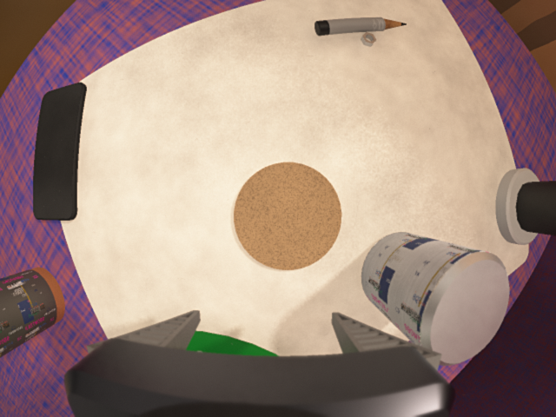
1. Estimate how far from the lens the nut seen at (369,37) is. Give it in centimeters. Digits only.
21.5
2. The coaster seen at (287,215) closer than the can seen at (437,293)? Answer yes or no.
No.
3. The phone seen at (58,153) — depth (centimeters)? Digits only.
20.1
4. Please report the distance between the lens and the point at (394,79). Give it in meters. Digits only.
0.220
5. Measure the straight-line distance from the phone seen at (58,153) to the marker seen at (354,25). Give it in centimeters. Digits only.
31.6
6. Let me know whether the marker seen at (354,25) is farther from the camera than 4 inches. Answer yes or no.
Yes.
